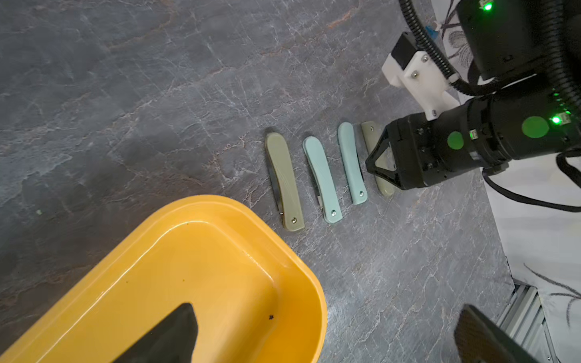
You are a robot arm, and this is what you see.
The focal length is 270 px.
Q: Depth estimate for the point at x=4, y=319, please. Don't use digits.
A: Twenty centimetres.
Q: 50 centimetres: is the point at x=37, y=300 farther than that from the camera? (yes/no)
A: No.
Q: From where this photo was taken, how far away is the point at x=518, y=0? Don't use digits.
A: Fourteen centimetres.
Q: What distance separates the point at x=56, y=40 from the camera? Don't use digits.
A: Twenty-one centimetres.
